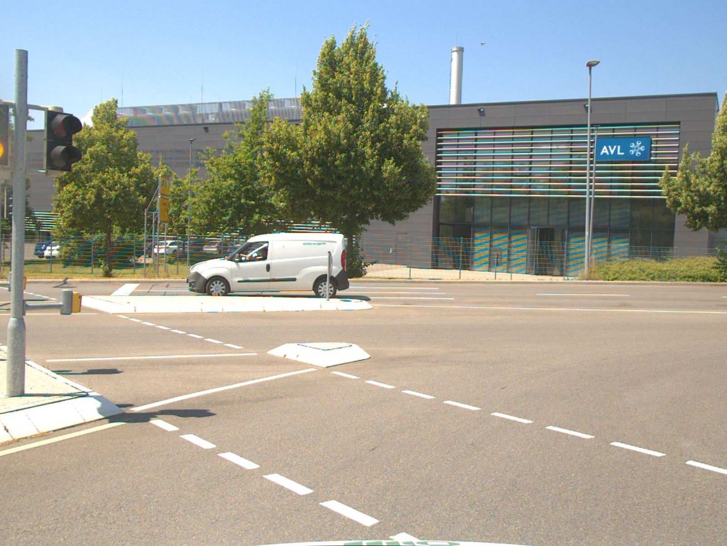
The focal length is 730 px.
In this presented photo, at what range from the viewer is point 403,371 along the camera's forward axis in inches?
405

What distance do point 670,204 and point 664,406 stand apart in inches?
891

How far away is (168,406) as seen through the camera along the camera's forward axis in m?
7.66

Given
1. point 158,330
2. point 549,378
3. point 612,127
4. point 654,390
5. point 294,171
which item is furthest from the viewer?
point 612,127

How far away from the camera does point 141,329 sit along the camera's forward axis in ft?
46.6

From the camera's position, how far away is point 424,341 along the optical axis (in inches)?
529

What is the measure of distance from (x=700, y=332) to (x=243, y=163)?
2912cm

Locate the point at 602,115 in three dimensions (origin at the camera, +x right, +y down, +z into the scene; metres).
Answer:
(16.17, -10.14, 49.53)

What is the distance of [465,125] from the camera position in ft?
177

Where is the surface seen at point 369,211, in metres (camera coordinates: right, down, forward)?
(0.27, -2.55, 32.09)

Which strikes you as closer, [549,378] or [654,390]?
[654,390]

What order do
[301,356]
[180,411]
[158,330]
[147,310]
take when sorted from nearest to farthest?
[180,411], [301,356], [158,330], [147,310]

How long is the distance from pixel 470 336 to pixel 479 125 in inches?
1631

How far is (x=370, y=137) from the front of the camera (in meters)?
28.7

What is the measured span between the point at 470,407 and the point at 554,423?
3.24ft

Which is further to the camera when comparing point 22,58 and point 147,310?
point 147,310

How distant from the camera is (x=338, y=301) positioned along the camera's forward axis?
19.4 metres

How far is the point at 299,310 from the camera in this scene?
18.3 metres

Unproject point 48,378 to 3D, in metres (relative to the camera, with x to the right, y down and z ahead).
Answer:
(-3.51, 1.12, 8.17)

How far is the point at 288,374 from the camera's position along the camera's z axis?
9.67 m

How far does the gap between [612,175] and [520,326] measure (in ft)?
122

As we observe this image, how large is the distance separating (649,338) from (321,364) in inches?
292
